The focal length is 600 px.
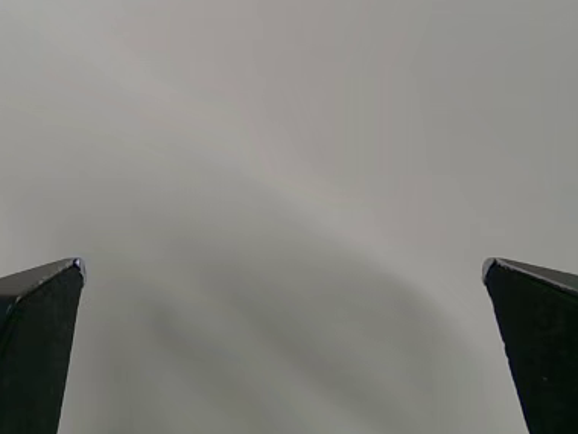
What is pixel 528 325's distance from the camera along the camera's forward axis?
0.091 metres

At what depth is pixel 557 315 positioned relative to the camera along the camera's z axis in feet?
0.273

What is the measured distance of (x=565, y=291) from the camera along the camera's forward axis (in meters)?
0.082

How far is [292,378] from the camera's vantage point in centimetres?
14.4

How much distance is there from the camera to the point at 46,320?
0.080m

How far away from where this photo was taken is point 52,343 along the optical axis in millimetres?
82

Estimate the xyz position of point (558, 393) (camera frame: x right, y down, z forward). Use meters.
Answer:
(0.036, 0.024, 0.083)

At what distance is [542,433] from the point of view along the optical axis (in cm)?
8.6

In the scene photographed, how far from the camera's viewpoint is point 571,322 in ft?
0.263

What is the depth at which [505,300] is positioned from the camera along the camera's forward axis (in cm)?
9.9
